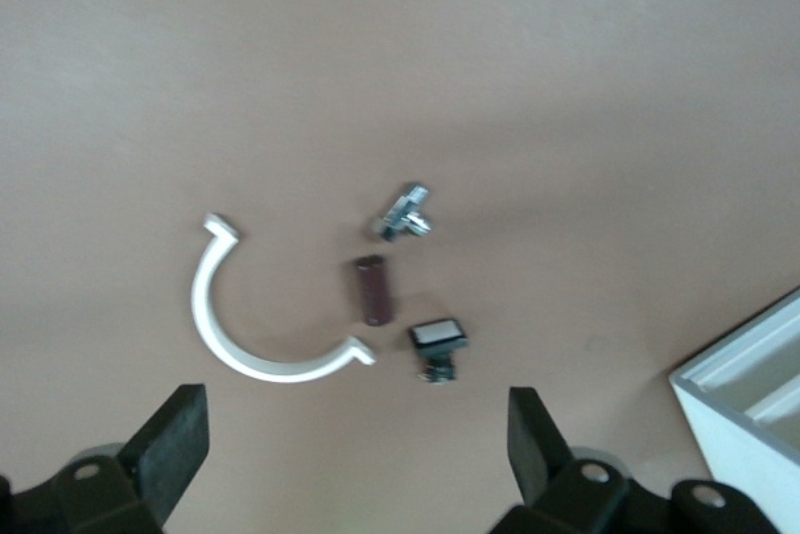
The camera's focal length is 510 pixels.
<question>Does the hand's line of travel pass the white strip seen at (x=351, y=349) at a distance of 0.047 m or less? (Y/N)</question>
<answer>N</answer>
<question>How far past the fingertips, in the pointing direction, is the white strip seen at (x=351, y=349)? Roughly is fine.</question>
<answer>31 cm</answer>
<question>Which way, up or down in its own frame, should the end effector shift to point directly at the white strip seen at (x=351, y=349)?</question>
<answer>down</answer>
